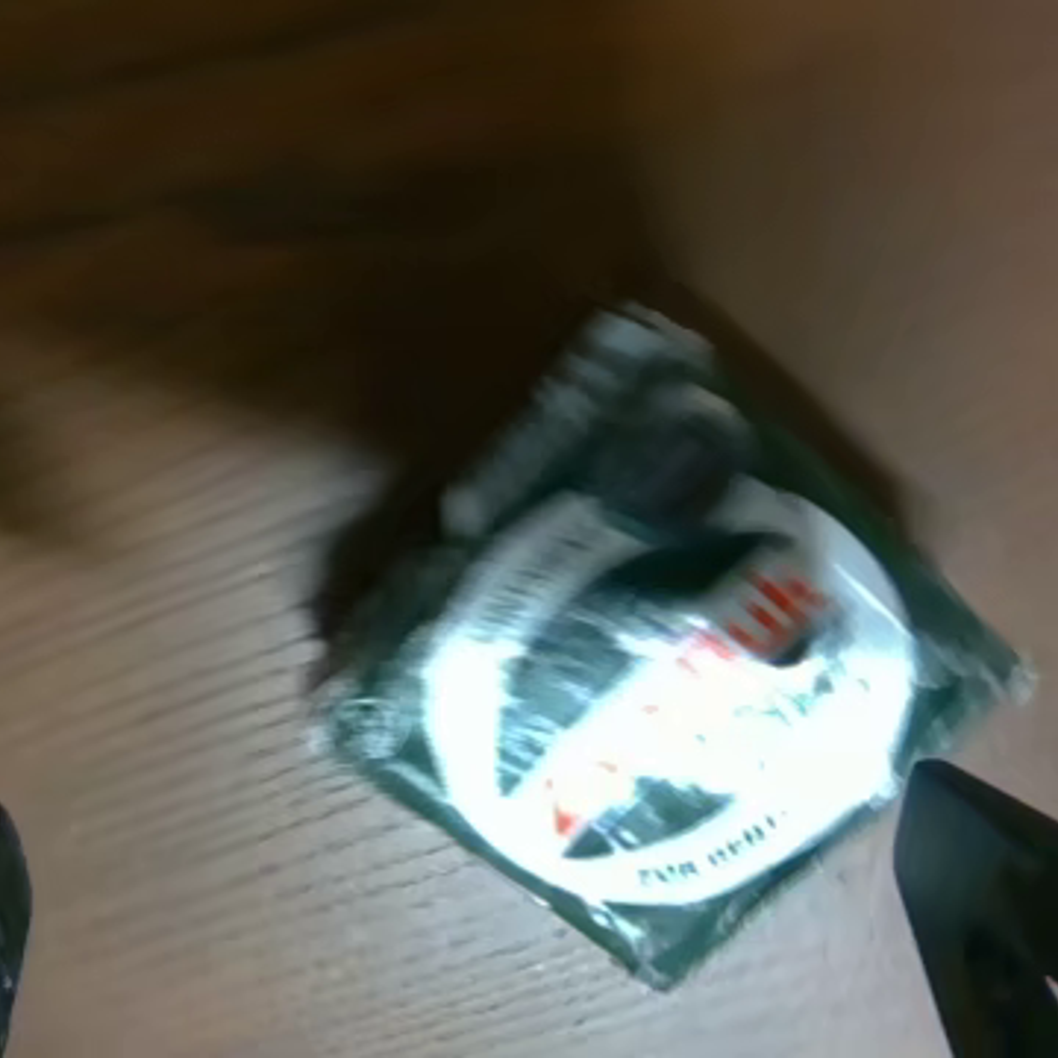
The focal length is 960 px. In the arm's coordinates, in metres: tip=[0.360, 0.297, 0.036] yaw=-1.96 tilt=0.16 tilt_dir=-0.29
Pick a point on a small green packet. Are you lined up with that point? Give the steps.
Small green packet: pixel (659, 671)
Where the gripper would land: (440, 767)
Offset right in the image ≈ 0.026 m
Offset up in the image ≈ 0.014 m
Image right, in the arm's axes = (cos(yaw), sin(yaw)) = (cos(-1.96), sin(-1.96)) = (-0.379, -0.925)
Image up, in the arm's axes = (-sin(yaw), cos(yaw)) = (0.925, -0.379)
Move = offset right × image right + offset up × image up = 0.026 × (-0.379, -0.925) + 0.014 × (0.925, -0.379) = (0.003, -0.029) m
Goal = tip + move = (0.360, 0.297) + (0.003, -0.029) = (0.363, 0.268) m
Distance to move = √(0.003² + (-0.029)²) = 0.029 m
Lined up (within 0.02 m)? 0.029 ≥ 0.02, so no
